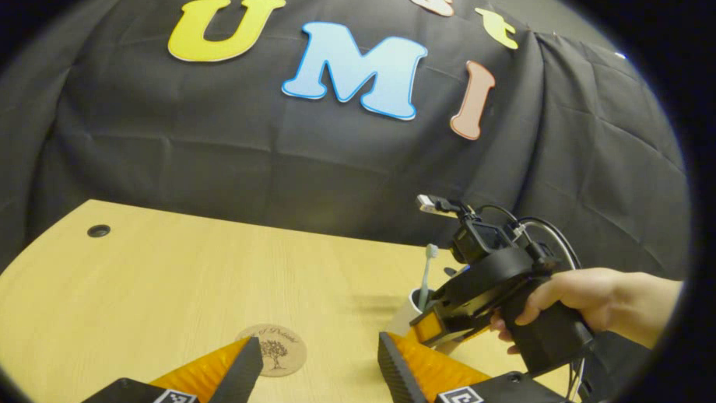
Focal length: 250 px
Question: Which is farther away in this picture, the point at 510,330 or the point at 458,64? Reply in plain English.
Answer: When the point at 510,330 and the point at 458,64 are compared by camera distance, the farther is the point at 458,64.

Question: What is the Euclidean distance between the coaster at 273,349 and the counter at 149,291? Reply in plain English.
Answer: Measured in 3D, the distance from the coaster at 273,349 to the counter at 149,291 is 0.229 m.

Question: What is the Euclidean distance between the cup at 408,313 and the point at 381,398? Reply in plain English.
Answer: The distance from the cup at 408,313 to the point at 381,398 is 0.144 m.

